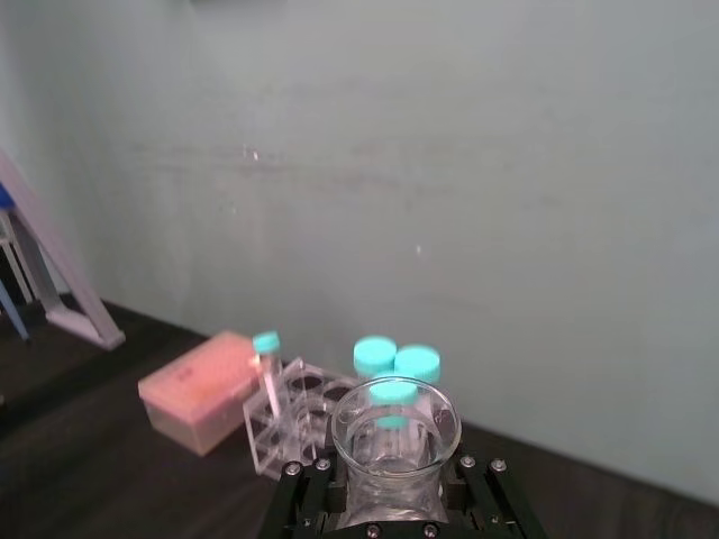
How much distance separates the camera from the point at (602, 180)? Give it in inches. Around 14.7 in.
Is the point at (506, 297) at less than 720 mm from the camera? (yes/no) yes
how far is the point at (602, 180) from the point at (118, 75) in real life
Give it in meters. Just about 0.714 m.
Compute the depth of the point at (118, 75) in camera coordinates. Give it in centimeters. The camera is 70.0 cm from the point at (118, 75).
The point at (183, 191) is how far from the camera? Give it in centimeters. 71.1 cm, roughly.
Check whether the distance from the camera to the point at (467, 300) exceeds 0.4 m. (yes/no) yes
